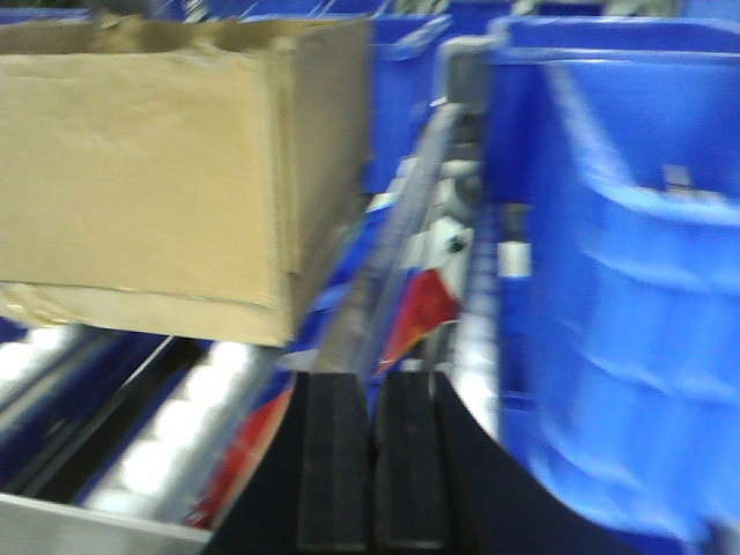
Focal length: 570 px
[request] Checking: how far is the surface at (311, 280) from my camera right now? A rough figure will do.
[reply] The distance from the camera to the surface at (311, 280) is 43 centimeters.
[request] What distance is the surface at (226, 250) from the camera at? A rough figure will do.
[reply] The estimated depth of the surface at (226, 250) from the camera is 35 centimeters.
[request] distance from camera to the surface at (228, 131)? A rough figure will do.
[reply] From the look of it, the surface at (228, 131) is 32 centimeters from the camera.
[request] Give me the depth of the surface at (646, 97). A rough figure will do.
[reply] The surface at (646, 97) appears at a camera distance of 59 centimeters.
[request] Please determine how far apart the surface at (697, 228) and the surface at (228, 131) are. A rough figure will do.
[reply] The vector from the surface at (697, 228) to the surface at (228, 131) has a length of 23 centimeters.
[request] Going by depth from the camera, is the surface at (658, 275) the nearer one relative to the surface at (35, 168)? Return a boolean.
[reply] true
